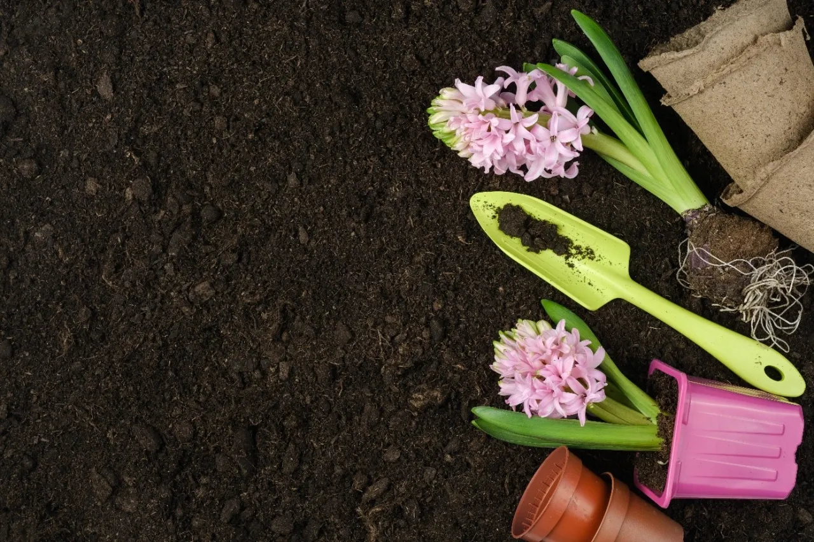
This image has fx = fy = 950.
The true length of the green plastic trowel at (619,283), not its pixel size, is two hundred eighty-one millimetres.
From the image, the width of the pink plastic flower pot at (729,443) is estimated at eighty-four millimetres.
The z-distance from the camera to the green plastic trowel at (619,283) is six hundred ninety millimetres.
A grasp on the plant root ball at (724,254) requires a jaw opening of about sixty-three millimetres.
